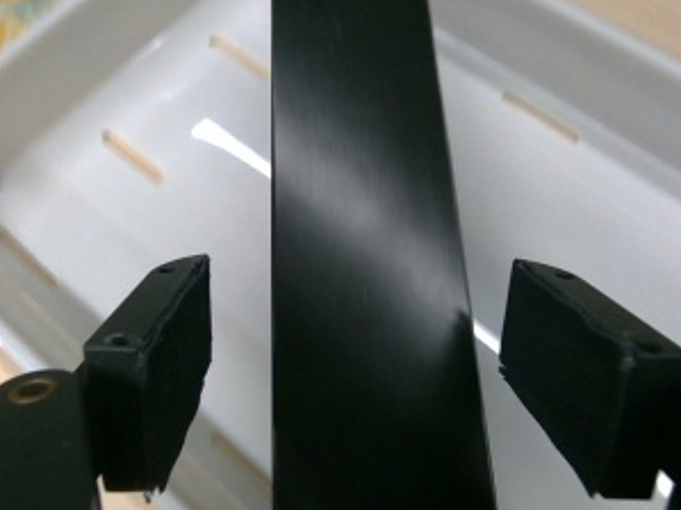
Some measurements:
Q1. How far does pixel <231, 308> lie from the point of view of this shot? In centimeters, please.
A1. 17.4 centimeters.

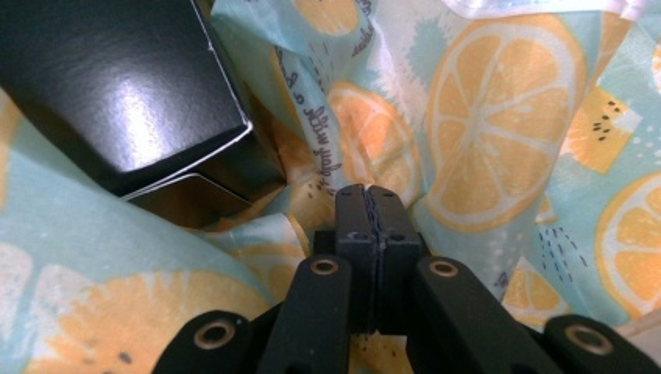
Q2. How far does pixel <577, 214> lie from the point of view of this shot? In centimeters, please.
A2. 10.4 centimeters.

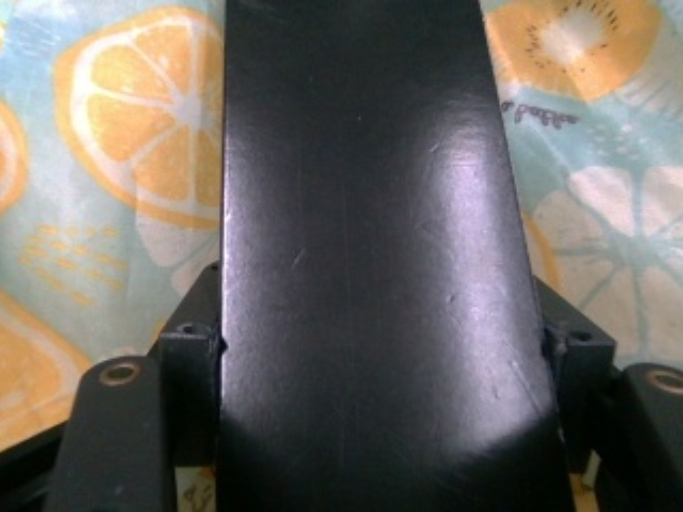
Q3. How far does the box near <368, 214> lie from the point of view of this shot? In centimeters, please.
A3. 8.2 centimeters.

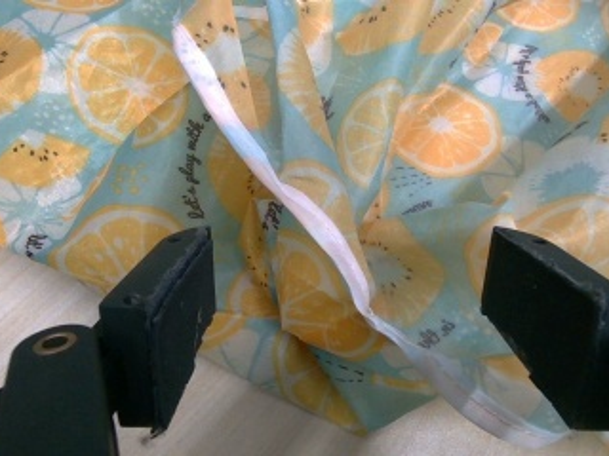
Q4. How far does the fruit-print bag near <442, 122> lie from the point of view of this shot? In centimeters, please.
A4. 18.2 centimeters.

